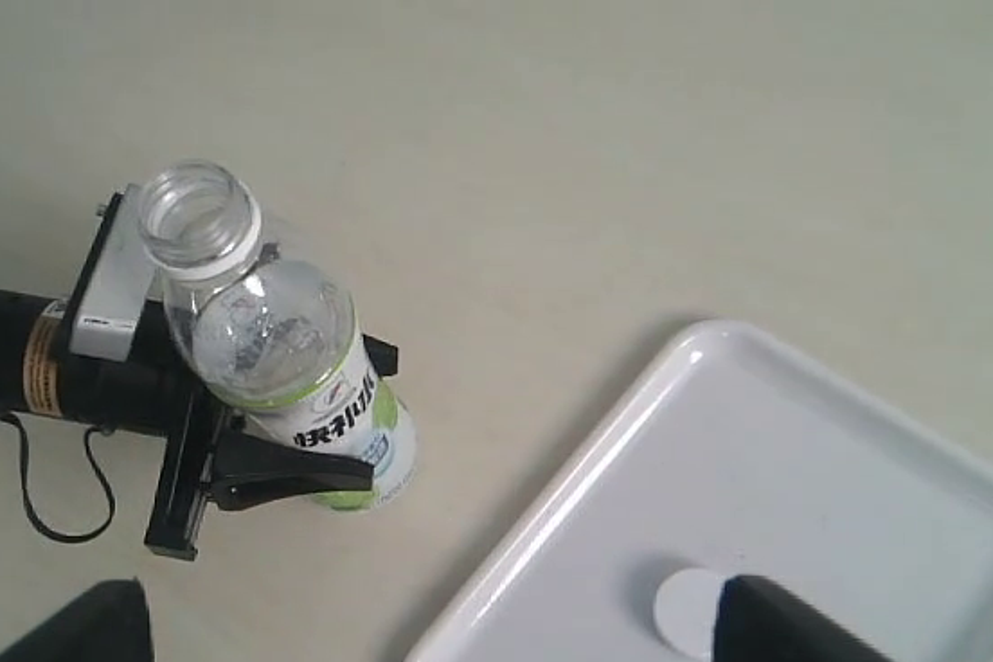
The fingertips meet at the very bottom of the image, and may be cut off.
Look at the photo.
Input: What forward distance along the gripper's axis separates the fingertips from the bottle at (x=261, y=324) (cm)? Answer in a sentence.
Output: To be level with the bottle at (x=261, y=324), the gripper must still advance 18.3 centimetres.
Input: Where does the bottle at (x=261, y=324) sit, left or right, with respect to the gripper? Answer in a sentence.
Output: Relative to my fingers, the bottle at (x=261, y=324) is on my left.
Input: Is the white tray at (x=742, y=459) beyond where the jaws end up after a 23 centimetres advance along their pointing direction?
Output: yes
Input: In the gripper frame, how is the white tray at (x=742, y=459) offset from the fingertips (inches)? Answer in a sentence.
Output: In the end effector's own frame, reaching the white tray at (x=742, y=459) takes a move of 6.2 inches to the right, 4.2 inches down and 11.6 inches forward.
